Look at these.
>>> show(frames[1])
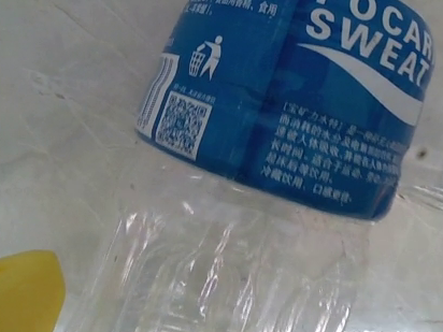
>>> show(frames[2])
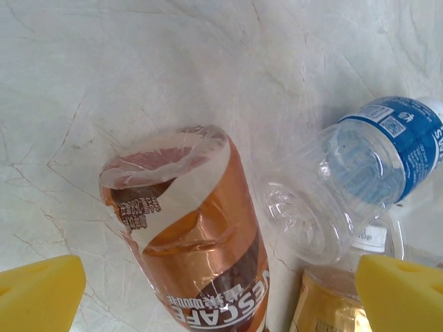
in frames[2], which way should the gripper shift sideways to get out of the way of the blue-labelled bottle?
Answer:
Left
